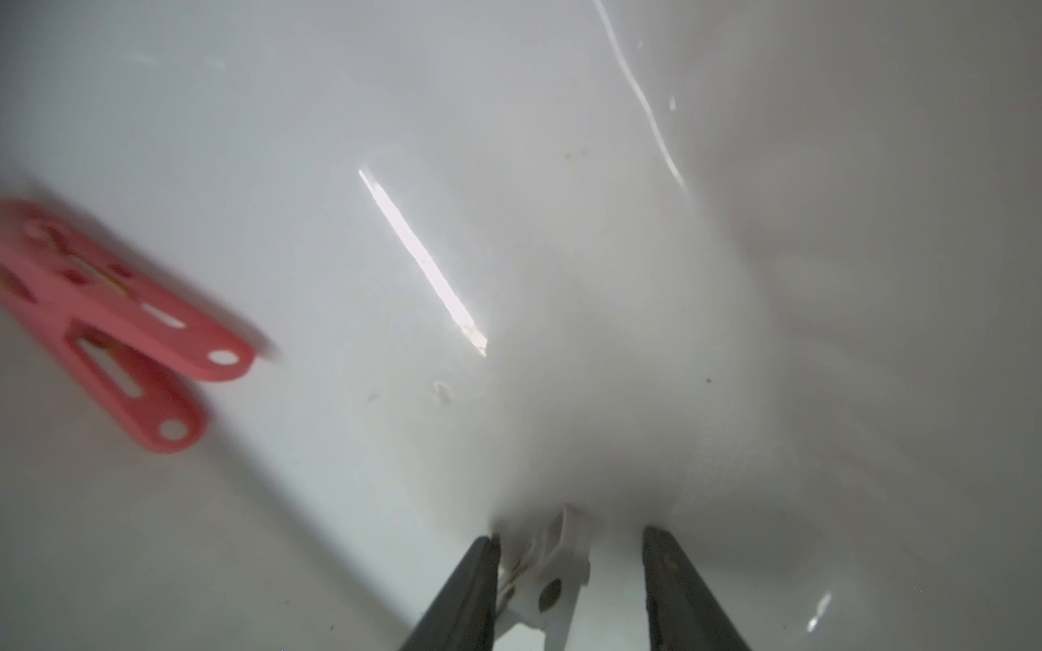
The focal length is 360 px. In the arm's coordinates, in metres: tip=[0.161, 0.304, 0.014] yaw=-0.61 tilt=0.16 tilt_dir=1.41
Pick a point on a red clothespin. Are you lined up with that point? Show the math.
Red clothespin: pixel (114, 326)
Spot straight below the gripper: (556, 546)
Error right in the image ≈ -0.092 m
Error up in the image ≈ 0.055 m
Image right, in the arm's axes = (cos(yaw), sin(yaw)) = (cos(-0.61), sin(-0.61)) = (0.820, -0.573)
Image up, in the arm's axes = (-sin(yaw), cos(yaw)) = (0.573, 0.820)
Move = error right × image right + error up × image up = -0.092 × (0.820, -0.573) + 0.055 × (0.573, 0.820) = (-0.044, 0.098) m
New position = tip + move = (0.161, 0.304) + (-0.044, 0.098) = (0.117, 0.402) m
Distance to move = √((-0.044)² + 0.098²) = 0.107 m
Lined up (within 0.02 m)? 0.107 ≥ 0.02, so no
